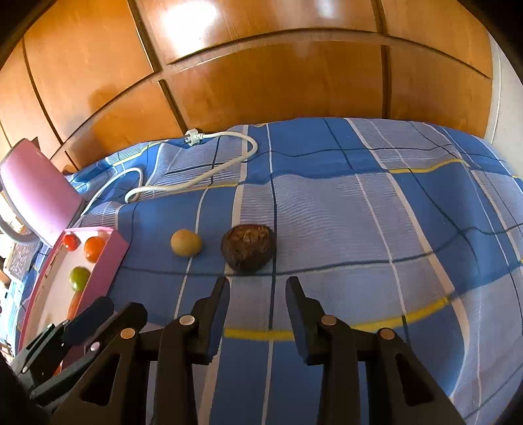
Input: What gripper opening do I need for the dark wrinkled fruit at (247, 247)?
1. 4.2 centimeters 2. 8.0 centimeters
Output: 1.
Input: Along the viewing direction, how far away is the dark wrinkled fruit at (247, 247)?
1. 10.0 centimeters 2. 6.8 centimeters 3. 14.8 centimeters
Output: 3.
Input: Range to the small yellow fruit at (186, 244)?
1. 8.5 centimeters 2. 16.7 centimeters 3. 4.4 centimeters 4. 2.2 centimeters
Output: 2.
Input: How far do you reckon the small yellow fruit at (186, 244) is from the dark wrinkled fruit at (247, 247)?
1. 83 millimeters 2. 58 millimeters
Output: 2.
